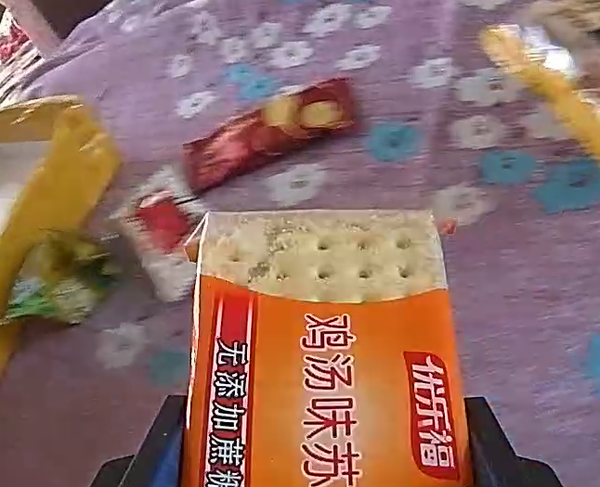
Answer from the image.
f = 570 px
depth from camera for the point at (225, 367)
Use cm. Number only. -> 11.0
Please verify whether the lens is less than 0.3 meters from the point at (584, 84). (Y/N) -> Y
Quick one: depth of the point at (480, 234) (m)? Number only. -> 0.175
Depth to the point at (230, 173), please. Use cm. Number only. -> 24.7
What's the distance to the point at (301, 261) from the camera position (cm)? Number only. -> 12.6
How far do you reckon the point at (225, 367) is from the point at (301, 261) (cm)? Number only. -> 3.0
